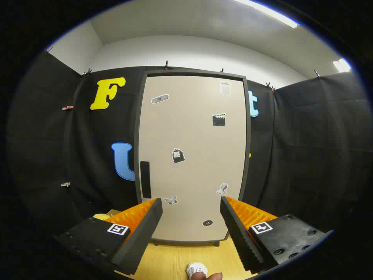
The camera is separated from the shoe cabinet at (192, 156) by 0.390 m.
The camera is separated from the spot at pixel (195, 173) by 0.386 m.
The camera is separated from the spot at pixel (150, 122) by 0.394 m.
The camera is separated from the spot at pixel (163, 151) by 0.389 m.
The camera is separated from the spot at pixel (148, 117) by 0.394 m.
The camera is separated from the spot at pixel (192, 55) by 1.082 m.
